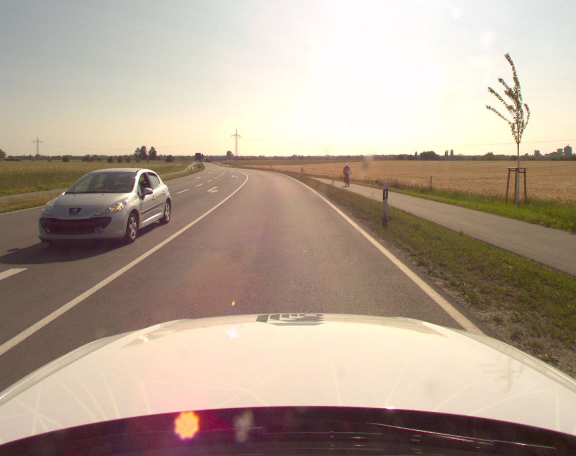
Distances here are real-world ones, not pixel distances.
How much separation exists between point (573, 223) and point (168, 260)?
36.3ft

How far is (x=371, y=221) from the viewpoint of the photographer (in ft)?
34.3

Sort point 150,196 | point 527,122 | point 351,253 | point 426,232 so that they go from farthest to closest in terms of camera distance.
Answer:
point 527,122 → point 150,196 → point 426,232 → point 351,253

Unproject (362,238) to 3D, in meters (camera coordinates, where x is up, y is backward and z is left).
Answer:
(-0.18, -8.23, -1.47)

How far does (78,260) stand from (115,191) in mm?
1944

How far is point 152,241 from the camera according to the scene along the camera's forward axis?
8285 mm

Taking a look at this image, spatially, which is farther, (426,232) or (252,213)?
(252,213)

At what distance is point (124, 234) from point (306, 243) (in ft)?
11.5

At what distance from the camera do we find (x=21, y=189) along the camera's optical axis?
984 inches

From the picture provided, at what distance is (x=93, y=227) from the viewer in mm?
7816

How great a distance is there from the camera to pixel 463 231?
10349 mm

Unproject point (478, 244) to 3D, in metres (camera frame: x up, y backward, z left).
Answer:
(-0.28, -7.90, -3.61)

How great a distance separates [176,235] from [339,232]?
353 cm

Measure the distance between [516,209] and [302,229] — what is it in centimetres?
983

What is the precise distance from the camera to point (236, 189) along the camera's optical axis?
23.1 m

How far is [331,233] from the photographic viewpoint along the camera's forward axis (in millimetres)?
8714

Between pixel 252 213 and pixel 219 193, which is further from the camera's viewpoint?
pixel 219 193

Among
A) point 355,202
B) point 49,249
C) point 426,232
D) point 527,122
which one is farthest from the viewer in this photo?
point 527,122

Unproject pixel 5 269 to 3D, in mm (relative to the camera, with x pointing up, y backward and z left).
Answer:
(-597, -6379, 4310)

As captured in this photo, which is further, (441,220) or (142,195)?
(441,220)

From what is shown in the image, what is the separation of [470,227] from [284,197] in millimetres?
8128

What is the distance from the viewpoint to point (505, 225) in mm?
11622

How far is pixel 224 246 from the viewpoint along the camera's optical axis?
7583 millimetres
